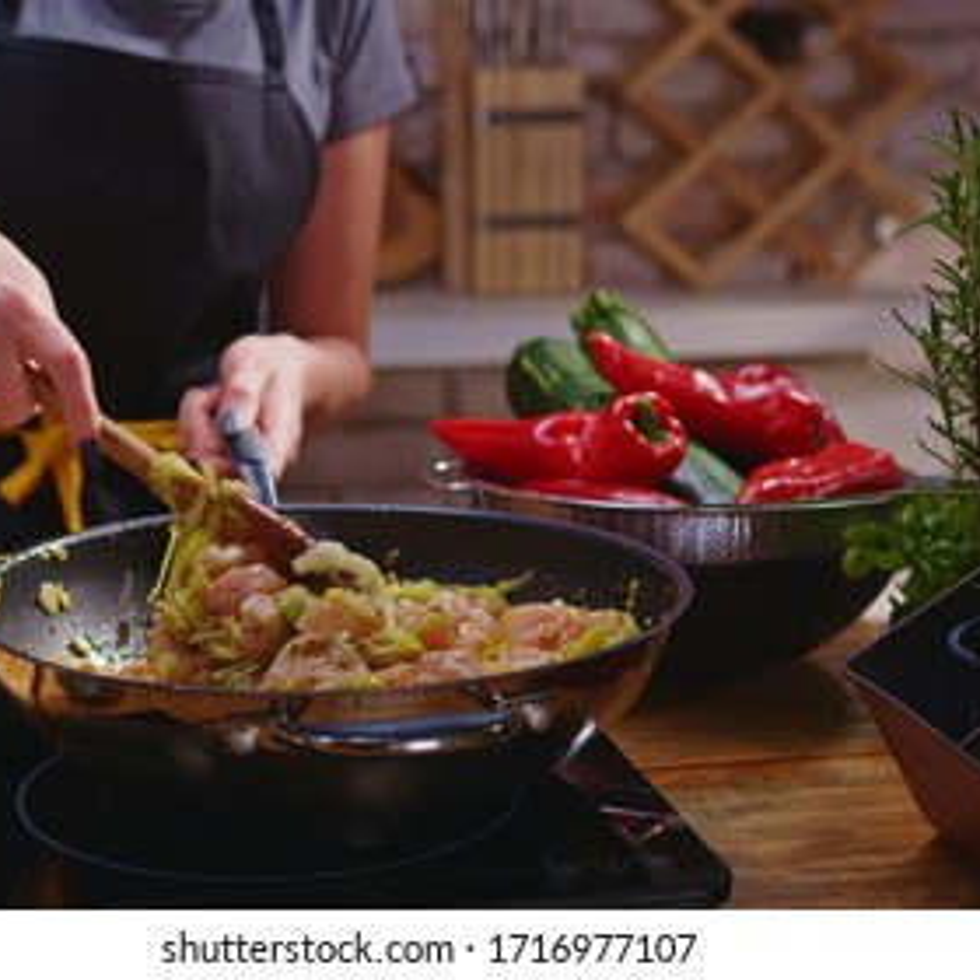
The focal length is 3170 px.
the wok pan camera depth: 4.4 ft
the knife block seen at <512, 176> behind the red bell pepper seen at <572, 442> (depth): 4.8 ft
nearest to cam (the bowl of vegetable seen at <687, 481>|the spot at <453, 390>): The bowl of vegetable seen at <687, 481>
the metal bowl seen at <726, 565> depth: 5.3 ft
